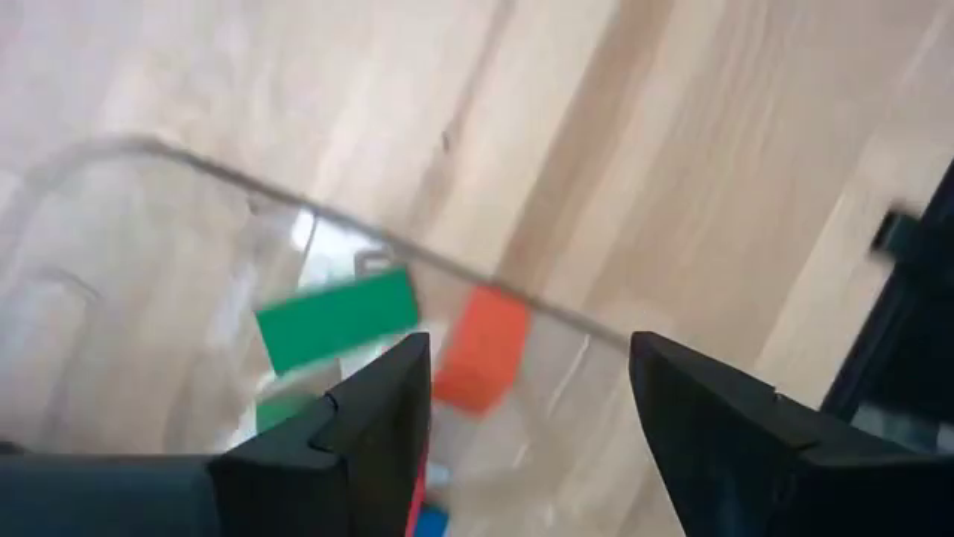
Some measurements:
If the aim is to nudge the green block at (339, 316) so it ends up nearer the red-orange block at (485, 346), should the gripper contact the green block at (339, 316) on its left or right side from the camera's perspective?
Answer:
left
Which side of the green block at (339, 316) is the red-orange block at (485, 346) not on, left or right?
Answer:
left
